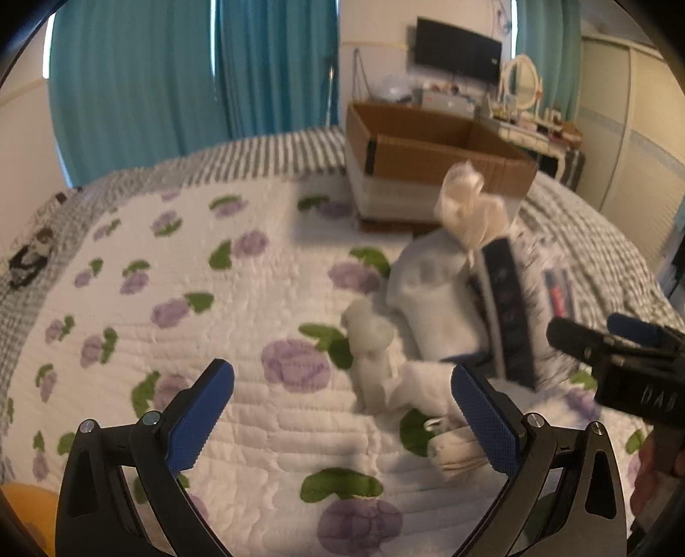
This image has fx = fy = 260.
more distant of the spot at <245, 290> / the spot at <371, 238>: The spot at <371, 238>
front-most of the spot at <311, 282>, the spot at <264, 345>: The spot at <264, 345>
viewer distance to the spot at <238, 169>: 39.9 centimetres
